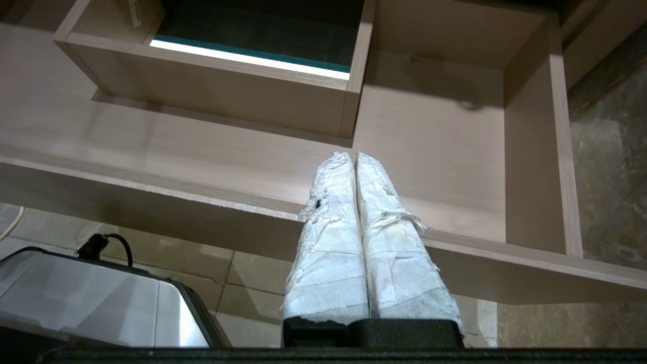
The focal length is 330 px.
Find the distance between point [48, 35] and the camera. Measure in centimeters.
Somewhere near 59.1cm.
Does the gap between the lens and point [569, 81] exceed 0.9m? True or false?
false
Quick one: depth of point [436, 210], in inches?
Approximately 19.1in.
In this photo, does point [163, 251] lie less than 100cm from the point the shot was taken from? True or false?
true
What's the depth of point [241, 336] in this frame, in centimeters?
The depth is 64.2cm.
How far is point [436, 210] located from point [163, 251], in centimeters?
Best guess: 56.8cm.
